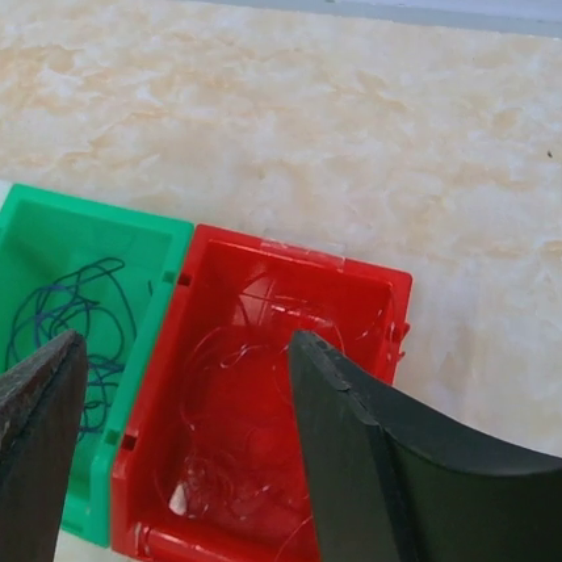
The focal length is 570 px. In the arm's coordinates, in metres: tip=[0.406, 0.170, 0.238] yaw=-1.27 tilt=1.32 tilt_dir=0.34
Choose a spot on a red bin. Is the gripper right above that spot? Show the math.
Red bin: at (384, 286)
Where the gripper would land: (249, 450)
Offset right in the image ≈ 0.077 m
Offset up in the image ≈ 0.070 m
Image right, in the arm's axes = (cos(yaw), sin(yaw)) = (cos(-1.27), sin(-1.27)) = (0.296, -0.955)
Image up, in the arm's axes = (-sin(yaw), cos(yaw)) = (0.955, 0.296)
Move = offset right * image right + offset up * image up = 0.077 * (0.296, -0.955) + 0.070 * (0.955, 0.296) = (0.090, -0.053) m
Target = tip + move = (0.406, 0.170) + (0.090, -0.053) = (0.496, 0.117) m
Distance to move = sqrt(0.090^2 + (-0.053)^2) = 0.104 m
Lined up (within 0.02 m)? 0.104 >= 0.02, so no
